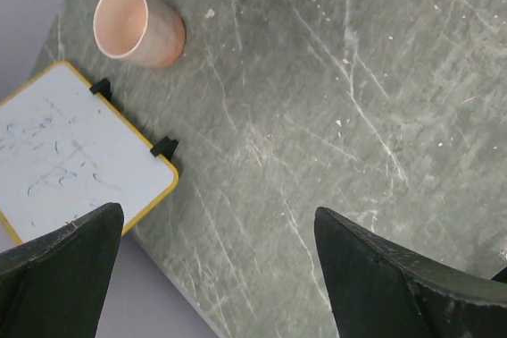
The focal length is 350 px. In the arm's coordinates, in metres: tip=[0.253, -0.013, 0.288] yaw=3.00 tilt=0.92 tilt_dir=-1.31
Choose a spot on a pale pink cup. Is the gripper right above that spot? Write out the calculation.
Pale pink cup: at (123, 29)
Spot straight below the gripper: (339, 176)
Gap right in the image ≈ -0.272 m
Gap up in the image ≈ 0.195 m
Image right, in the arm's axes = (cos(yaw), sin(yaw)) = (cos(3.00), sin(3.00)) = (-0.990, 0.141)
Image up, in the arm's axes = (-sin(yaw), cos(yaw)) = (-0.141, -0.990)
Move = gap right · image right + gap up · image up = -0.272 · (-0.990, 0.141) + 0.195 · (-0.141, -0.990) = (0.242, -0.231) m
Goal = tip + move = (0.253, -0.013) + (0.242, -0.231) = (0.495, -0.244) m
Distance to move = √(0.242² + (-0.231)²) = 0.335 m
Lined up (within 0.02 m)? 0.335 ≥ 0.02, so no
